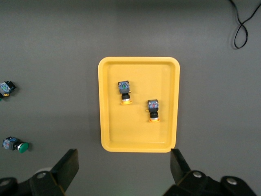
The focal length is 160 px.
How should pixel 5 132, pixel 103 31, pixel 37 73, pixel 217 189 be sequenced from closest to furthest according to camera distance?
1. pixel 217 189
2. pixel 103 31
3. pixel 37 73
4. pixel 5 132

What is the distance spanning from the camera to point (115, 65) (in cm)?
53.9

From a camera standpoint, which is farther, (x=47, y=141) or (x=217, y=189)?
(x=47, y=141)

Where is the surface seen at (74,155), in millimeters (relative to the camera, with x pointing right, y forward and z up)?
(-52, 143, -52)

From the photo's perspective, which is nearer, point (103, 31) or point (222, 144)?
point (103, 31)

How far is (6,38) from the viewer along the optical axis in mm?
539

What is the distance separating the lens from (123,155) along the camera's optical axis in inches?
23.97

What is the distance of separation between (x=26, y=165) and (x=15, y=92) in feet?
0.976

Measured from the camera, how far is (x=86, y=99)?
1.873 ft

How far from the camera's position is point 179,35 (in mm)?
516

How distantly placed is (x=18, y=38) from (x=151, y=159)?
25.48 inches

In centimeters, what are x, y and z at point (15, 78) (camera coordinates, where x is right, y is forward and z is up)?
(-42.0, 56.6, 7.1)

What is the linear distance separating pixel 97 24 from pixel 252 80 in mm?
557

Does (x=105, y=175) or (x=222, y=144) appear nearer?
(x=222, y=144)

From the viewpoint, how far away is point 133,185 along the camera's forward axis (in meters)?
0.632

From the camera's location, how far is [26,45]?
1.776 ft

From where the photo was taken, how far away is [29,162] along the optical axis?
0.630 meters

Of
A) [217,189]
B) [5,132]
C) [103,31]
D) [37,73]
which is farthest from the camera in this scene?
[5,132]

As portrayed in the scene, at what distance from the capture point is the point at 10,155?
62.8 centimetres

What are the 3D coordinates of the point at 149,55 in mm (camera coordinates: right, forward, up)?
(62, 531, 146)

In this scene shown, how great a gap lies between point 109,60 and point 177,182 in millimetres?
443

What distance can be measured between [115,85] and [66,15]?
28.3 cm

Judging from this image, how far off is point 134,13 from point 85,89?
309 mm
